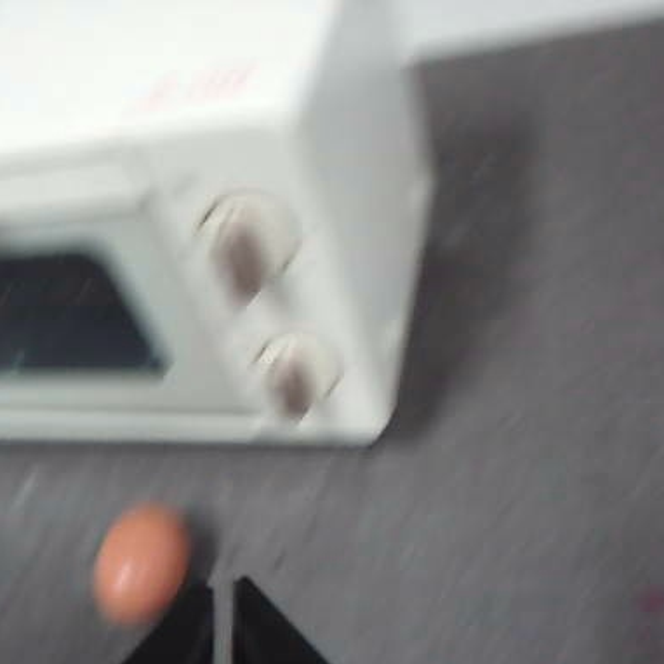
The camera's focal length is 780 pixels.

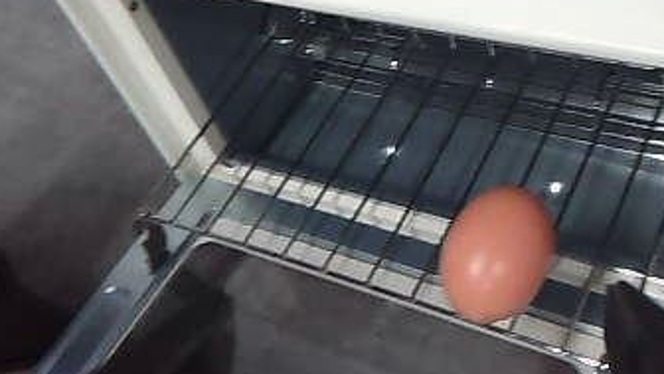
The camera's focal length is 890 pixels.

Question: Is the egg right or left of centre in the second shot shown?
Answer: right

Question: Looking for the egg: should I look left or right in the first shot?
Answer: left

